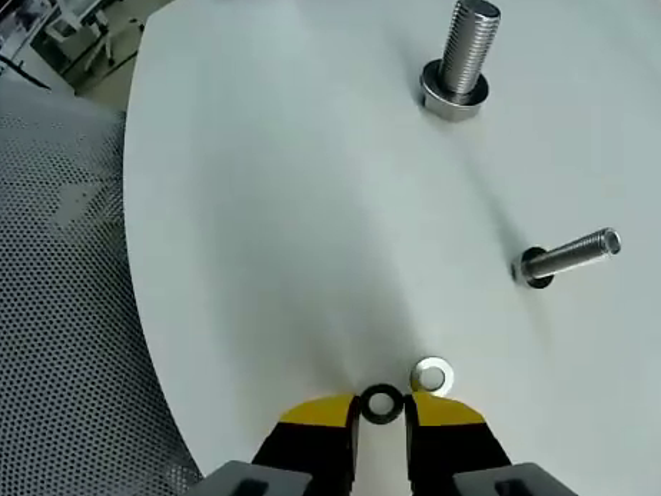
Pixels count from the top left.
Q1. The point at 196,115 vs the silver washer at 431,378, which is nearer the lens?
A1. silver washer at 431,378

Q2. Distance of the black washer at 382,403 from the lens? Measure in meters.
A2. 0.116

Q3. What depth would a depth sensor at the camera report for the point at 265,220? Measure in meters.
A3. 0.143

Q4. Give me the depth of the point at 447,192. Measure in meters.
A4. 0.134

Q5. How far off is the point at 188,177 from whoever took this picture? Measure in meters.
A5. 0.156

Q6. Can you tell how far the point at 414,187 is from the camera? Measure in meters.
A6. 0.137

